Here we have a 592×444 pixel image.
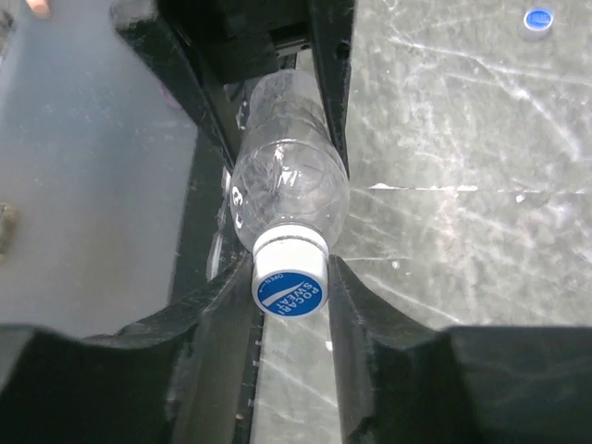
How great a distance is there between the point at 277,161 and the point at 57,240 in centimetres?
44.0

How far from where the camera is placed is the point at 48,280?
461 millimetres

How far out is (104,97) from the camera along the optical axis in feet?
1.710

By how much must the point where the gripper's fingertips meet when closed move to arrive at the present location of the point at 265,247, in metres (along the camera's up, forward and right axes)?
(0.008, -0.005, -0.010)

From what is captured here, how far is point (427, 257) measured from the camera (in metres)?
0.371

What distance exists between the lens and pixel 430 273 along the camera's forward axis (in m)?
0.367

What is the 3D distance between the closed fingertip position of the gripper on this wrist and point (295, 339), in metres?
0.252

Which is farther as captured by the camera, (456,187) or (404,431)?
(456,187)

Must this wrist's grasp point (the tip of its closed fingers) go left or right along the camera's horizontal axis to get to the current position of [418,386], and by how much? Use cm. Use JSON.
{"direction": "right", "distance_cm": 1.9}

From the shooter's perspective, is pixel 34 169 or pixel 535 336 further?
pixel 34 169

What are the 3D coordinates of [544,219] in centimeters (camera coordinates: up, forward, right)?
(0.1, 35.7, 24.0)

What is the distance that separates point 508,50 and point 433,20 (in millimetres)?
95

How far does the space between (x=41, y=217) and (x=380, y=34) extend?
1.676 feet

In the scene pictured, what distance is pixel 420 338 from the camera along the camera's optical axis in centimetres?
6.8

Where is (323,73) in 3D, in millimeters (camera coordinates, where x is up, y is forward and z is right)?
(73, 180, 10)

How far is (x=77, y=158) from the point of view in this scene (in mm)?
503

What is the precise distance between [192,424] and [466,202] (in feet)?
1.192

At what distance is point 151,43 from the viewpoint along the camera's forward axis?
15.5 centimetres

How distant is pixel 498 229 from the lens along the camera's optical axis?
1.195 feet

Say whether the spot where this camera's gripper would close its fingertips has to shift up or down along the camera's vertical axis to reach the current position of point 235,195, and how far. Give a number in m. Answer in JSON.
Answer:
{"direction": "up", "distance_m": 0.030}

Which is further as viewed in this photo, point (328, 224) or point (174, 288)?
point (174, 288)

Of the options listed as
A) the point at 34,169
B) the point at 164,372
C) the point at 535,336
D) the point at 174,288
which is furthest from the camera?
the point at 34,169

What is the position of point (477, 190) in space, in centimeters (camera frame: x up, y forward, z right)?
(3.2, 37.9, 18.3)

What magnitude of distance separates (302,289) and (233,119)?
0.128 metres

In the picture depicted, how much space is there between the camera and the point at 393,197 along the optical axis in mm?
396

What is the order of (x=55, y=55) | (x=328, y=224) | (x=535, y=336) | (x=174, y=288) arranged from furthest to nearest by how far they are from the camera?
(x=55, y=55)
(x=174, y=288)
(x=328, y=224)
(x=535, y=336)

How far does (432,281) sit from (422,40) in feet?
0.954
